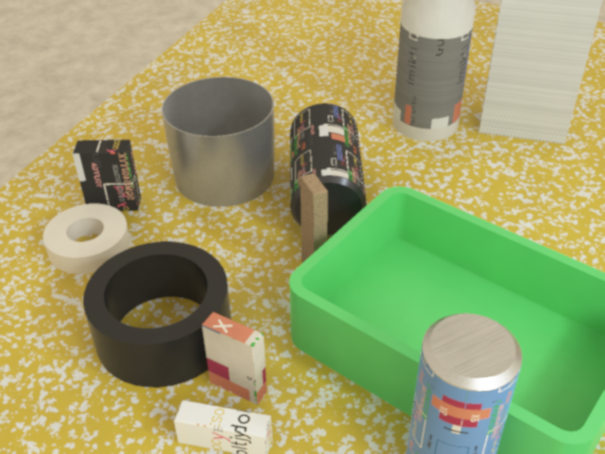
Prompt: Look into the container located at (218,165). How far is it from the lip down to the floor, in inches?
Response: 3.1 inches.

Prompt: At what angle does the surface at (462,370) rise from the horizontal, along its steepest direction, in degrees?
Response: 1 deg.

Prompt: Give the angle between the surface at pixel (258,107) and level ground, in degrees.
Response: 89 deg.

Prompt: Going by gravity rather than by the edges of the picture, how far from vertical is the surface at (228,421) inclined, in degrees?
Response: 90 deg.

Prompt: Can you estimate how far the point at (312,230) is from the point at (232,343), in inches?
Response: 5.1 inches.

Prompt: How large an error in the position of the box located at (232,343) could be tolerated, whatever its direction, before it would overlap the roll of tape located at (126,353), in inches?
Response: 0.3 inches.

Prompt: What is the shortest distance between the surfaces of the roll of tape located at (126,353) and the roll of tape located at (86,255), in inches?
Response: 1.6 inches.

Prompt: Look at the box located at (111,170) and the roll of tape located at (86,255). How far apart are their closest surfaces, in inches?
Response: 0.4 inches.

